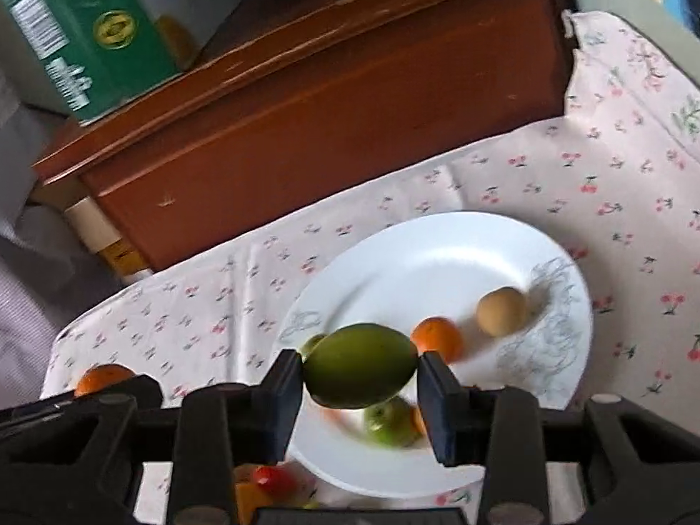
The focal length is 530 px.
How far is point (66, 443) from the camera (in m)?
0.073
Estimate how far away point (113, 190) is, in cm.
44.7
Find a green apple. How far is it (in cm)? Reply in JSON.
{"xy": [391, 424], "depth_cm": 26.0}
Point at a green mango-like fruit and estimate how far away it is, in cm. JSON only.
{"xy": [360, 366], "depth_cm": 13.5}
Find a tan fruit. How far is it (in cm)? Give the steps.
Position in the image: (501, 310)
Edge pixels: (477, 323), (527, 302)
Size in the image = √((527 - 477)² + (323 - 302)²) = 54 px
Real size ≈ 3.1 cm
Depth = focal length × real size / size in the image = 530 × 3.1 / 54 = 30.4 cm
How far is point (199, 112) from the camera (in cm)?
40.4
